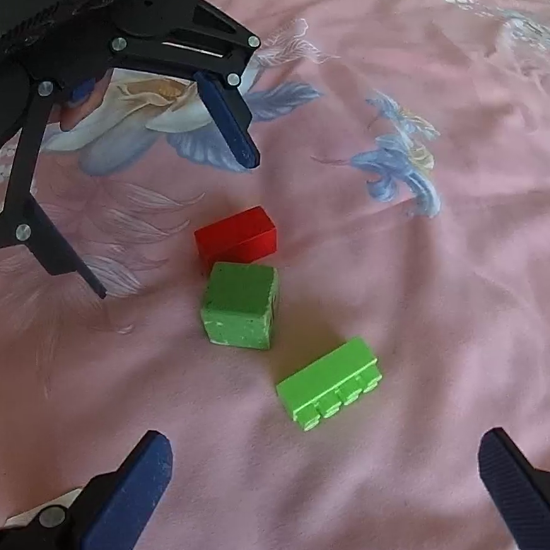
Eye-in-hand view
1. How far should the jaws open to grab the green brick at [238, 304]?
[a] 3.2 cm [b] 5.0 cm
a
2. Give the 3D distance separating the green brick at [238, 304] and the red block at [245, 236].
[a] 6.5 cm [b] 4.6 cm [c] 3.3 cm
b
